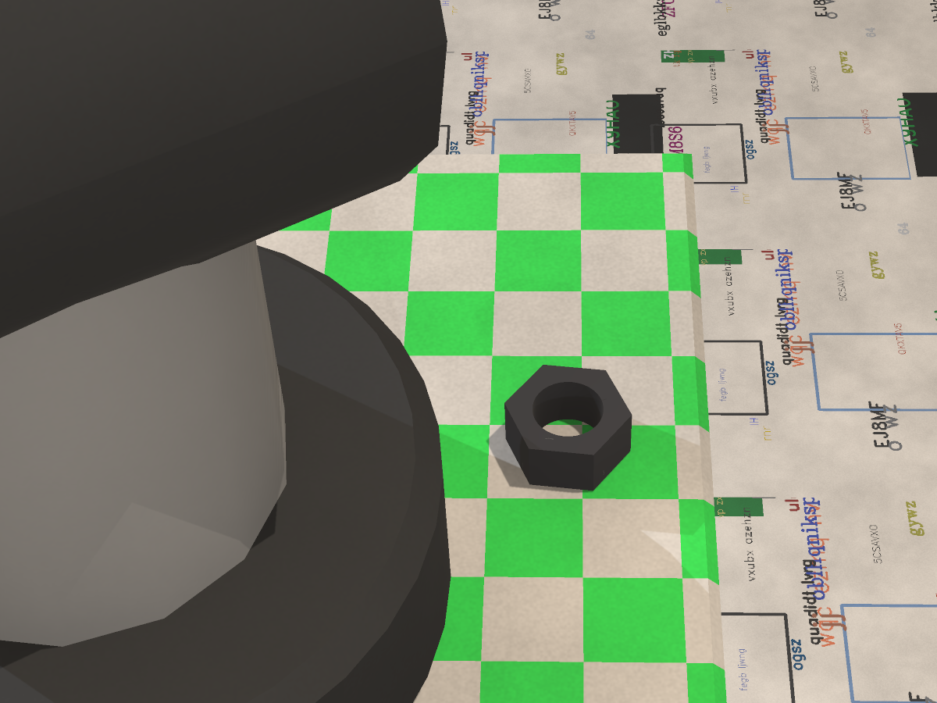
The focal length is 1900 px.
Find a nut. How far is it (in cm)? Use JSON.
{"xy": [568, 402], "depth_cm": 33.7}
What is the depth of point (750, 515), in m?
1.116
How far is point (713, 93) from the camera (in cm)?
136.9
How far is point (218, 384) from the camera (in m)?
0.254
